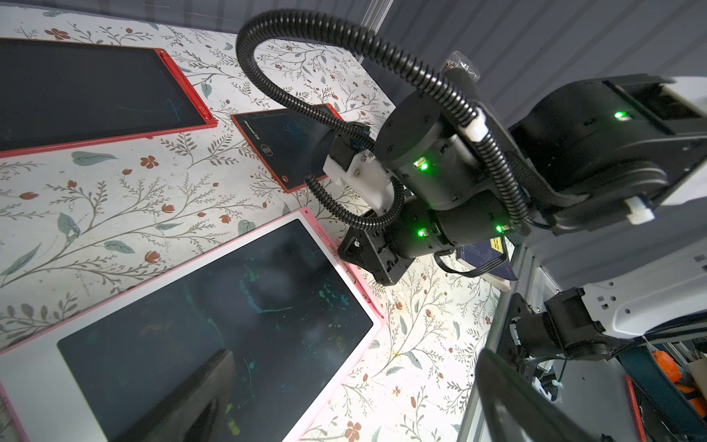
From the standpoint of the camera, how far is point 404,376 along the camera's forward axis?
31.0 cm

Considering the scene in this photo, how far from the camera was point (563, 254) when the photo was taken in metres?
0.643

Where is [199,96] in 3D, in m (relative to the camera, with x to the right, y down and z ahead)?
(-0.221, -0.165, 0.355)

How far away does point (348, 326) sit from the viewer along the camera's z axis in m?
0.302

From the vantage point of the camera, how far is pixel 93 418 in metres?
0.174

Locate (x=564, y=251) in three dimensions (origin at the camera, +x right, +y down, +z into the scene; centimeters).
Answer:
(54.5, 7.6, 63.9)

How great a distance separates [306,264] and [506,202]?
231 millimetres

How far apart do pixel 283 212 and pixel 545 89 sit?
61.8 cm

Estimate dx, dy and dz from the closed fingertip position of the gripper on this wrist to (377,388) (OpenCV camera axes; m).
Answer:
(0.027, 0.131, 0.190)

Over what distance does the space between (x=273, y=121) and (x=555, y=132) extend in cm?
37.6

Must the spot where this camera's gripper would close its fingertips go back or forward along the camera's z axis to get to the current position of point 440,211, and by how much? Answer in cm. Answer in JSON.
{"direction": "forward", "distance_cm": 9.7}

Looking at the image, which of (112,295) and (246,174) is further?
(246,174)

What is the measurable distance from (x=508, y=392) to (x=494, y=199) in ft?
0.387

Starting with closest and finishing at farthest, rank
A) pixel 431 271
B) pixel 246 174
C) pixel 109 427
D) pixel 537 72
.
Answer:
pixel 109 427, pixel 246 174, pixel 431 271, pixel 537 72

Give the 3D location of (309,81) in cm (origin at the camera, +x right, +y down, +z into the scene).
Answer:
(-9.4, -28.0, 53.4)

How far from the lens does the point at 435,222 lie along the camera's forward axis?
200 mm

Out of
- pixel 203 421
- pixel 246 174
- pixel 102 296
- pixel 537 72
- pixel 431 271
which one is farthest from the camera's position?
pixel 537 72

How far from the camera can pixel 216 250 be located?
0.877 feet

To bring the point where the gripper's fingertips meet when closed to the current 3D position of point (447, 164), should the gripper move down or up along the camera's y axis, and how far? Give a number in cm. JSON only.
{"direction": "up", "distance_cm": 8.1}

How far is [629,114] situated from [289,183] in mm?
337

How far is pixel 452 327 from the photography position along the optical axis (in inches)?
15.50

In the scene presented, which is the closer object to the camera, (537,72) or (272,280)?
(272,280)

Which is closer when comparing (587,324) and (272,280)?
(272,280)

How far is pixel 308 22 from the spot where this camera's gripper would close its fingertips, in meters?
0.136

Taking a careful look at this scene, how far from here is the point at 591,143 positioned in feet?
0.453

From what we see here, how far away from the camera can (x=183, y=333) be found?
220 mm

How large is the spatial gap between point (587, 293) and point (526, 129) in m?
0.313
